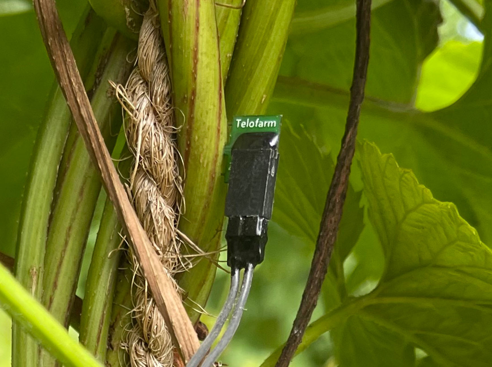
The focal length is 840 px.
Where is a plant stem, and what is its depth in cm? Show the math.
Pixel: (102, 277)
Edge pixels: (92, 352), (124, 146)
Span in the image = sqrt((124 - 92)^2 + (352 - 146)^2) = 208 px
Real span ≈ 3.5 cm
Distance from the camera = focal length * real span / span in the image = 840 * 3.5 / 208 = 14.1 cm
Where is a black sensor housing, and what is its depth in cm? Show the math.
Pixel: (251, 196)
Edge pixels: (242, 267), (258, 132)
Span in the image = sqrt((258 - 242)^2 + (267 - 132)^2) = 136 px
Real span ≈ 2.2 cm
Distance from the camera = focal length * real span / span in the image = 840 * 2.2 / 136 = 13.6 cm
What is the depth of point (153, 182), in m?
0.138
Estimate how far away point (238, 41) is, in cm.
14.4
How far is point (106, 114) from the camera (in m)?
0.145
